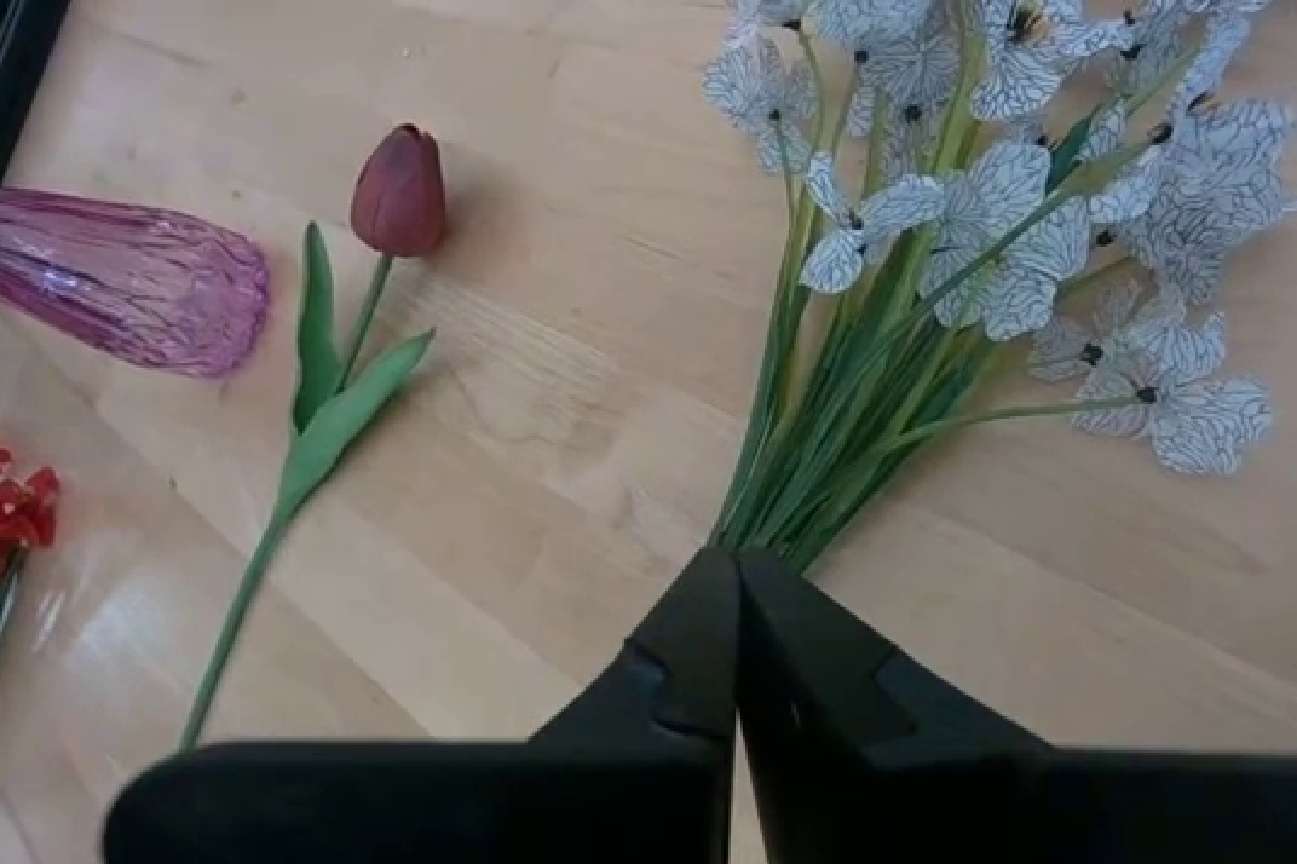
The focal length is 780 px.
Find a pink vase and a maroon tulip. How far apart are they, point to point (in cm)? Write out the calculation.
Pink vase: at (143, 279), depth ≈ 30.2 cm
Maroon tulip: at (398, 202), depth ≈ 26.5 cm
Offset in the image plane ≈ 11.4 cm
Depth offset = 30.2 - 26.5 = 3.7 cm
Straight-line distance = √(offset in the image plane² + depth offset²) = √(11.4² + 3.7²) = 12.0 cm
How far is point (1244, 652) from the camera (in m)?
0.157
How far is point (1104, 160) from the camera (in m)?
0.151
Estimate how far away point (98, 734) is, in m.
0.357
